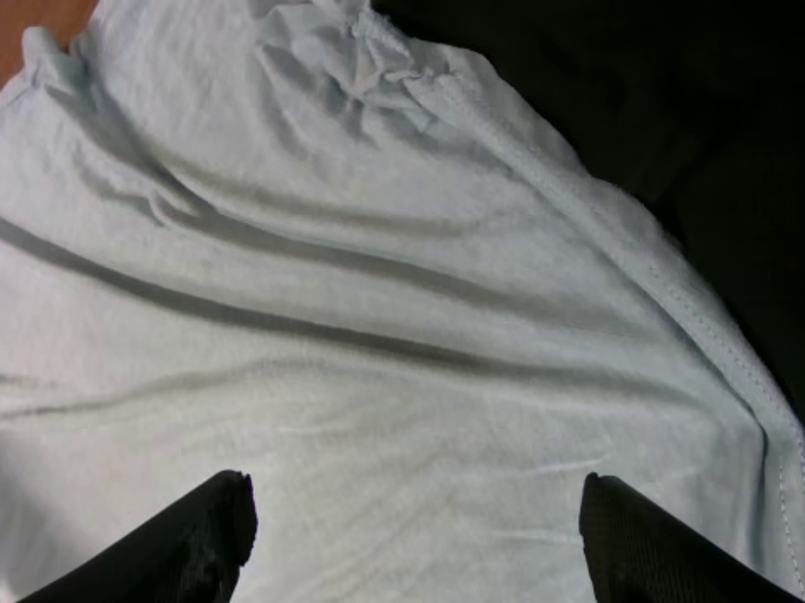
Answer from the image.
Prompt: What's the offset between my fingertips and the black garment at 760,114, per axis of my own frame?
[a] 9.4 cm to the left, 5.6 cm up and 8.5 cm forward [b] 9.4 cm to the right, 5.6 cm down and 8.5 cm forward [c] 9.4 cm to the right, 5.6 cm up and 8.5 cm forward [d] 9.4 cm to the left, 5.6 cm down and 8.5 cm forward
Response: c

Prompt: Does the ray from the fingers go within 3 cm of the cloth at 267,262?
[a] Yes [b] No
Response: b

Prompt: In the approach direction, what's the distance between the fingertips and the cloth at 267,262?
[a] 35.0 cm [b] 17.9 cm
Response: b

